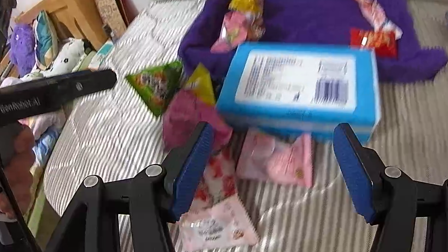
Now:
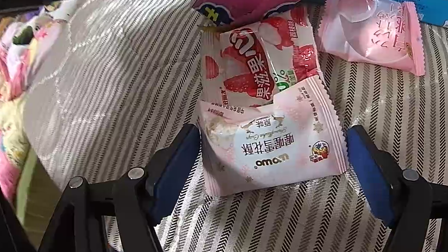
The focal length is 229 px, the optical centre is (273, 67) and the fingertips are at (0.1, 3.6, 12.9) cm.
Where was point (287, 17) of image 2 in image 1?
[220, 157]
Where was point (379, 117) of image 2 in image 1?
[276, 216]
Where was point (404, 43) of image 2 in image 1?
[293, 170]
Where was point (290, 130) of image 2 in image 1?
[220, 225]
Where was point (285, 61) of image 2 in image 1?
[218, 186]
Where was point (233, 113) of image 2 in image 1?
[192, 214]
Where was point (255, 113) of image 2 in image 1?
[204, 213]
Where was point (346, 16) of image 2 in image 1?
[257, 153]
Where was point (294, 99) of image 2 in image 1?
[221, 211]
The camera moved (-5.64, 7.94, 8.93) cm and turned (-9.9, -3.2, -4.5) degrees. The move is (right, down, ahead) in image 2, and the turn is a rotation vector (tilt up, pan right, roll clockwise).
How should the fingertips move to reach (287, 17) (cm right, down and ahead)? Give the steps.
Same point in image 1: (220, 157)
Lens distortion: too large to triangulate
Depth ≈ 13.8 cm
Right of the camera = (x − centre x) × depth ÷ focal length = (287 − 273) × 13.8 ÷ 229 = 0.8 cm
Down from the camera = (y − centre y) × depth ÷ focal length = (17 − 67) × 13.8 ÷ 229 = -3.0 cm
From the fingertips = (right, down, depth) − fingertips = (0.8, -3.0, 13.8) − (0.1, 3.6, 12.9) = (0.7, -6.6, 0.9) cm
Would the fingertips close on that exact spot? no
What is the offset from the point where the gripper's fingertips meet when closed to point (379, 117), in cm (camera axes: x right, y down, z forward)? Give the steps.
Same point in image 1: (276, 216)
Lens distortion: too large to triangulate
Depth ≈ 12.1 cm
Right of the camera ≈ 6.2 cm
Down from the camera ≈ 2.9 cm
From the fingertips = (right, down, depth) − fingertips = (6.2, 2.9, 12.1) − (0.1, 3.6, 12.9) = (6.1, -0.7, -0.8) cm
Would the fingertips close on that exact spot? no
